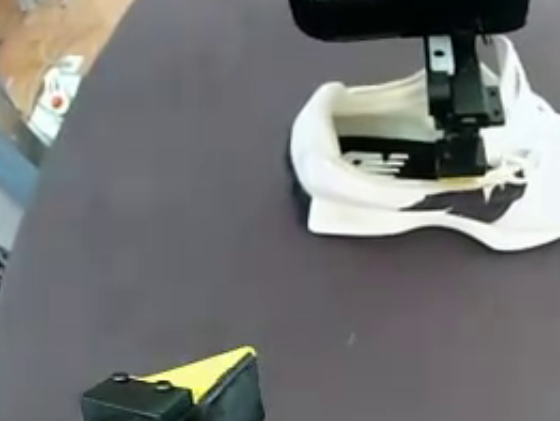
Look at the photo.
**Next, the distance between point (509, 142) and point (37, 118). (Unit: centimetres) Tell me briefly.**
Looks like 105 centimeters.

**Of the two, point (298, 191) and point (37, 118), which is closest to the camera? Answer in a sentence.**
Point (298, 191) sits closer.

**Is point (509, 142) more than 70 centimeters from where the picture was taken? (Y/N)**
N

